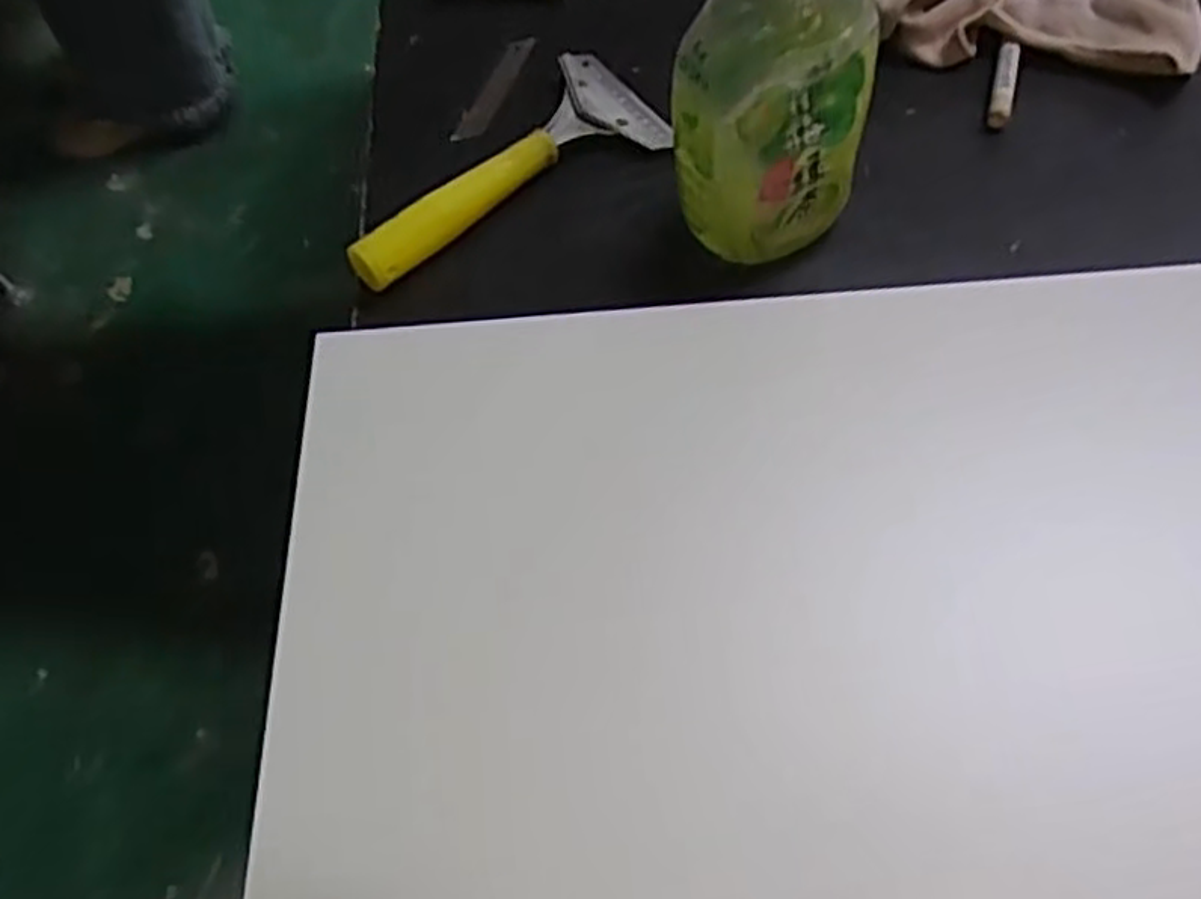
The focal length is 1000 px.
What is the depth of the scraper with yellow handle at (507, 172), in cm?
59.4
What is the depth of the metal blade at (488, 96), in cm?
65.3
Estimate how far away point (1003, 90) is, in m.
0.609
